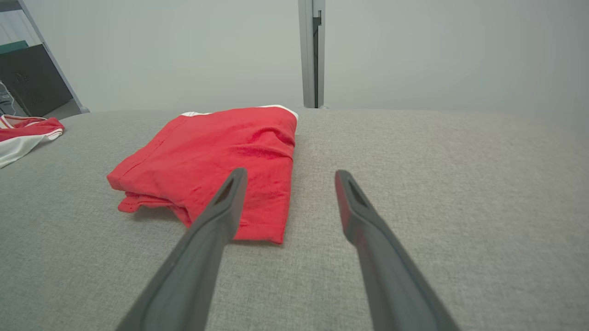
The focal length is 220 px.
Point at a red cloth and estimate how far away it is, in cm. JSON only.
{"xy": [172, 175], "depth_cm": 19.1}
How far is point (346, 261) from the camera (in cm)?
16.7
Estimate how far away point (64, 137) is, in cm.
39.7
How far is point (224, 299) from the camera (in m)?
0.154
